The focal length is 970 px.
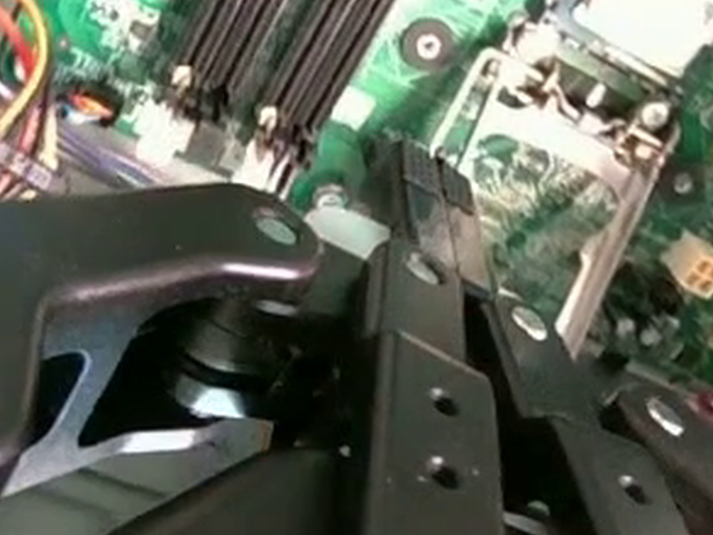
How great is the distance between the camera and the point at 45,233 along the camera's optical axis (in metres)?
0.093

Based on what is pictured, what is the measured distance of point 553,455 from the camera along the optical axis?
0.326ft

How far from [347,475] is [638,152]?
162 millimetres

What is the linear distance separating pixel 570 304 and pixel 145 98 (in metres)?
0.108

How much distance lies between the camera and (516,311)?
13.2 centimetres

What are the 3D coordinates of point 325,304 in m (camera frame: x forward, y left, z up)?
(0.116, 0.004, -0.004)

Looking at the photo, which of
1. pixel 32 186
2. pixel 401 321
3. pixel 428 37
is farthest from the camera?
pixel 428 37

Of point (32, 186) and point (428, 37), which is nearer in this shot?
point (32, 186)

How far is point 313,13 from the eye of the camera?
7.85 inches

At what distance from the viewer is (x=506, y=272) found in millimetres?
245

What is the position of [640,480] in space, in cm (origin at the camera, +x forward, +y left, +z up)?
(9.7, -2.9, -2.1)

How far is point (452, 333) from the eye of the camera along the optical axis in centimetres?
11.2

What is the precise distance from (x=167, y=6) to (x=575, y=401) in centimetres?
12.9

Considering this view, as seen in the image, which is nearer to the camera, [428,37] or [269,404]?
[269,404]

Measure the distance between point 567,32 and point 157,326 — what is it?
0.440 feet

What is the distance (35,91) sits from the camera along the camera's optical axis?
0.181 meters

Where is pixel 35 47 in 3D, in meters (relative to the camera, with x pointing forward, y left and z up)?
(0.183, 0.061, 0.042)

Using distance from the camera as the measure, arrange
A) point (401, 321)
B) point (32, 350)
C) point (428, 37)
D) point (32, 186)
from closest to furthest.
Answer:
point (32, 350) < point (401, 321) < point (32, 186) < point (428, 37)

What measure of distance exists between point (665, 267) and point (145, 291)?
18.0 centimetres

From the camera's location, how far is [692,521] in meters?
0.108

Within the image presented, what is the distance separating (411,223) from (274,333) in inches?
1.56

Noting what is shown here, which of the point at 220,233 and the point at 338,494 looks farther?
the point at 220,233

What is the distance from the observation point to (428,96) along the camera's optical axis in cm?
21.8
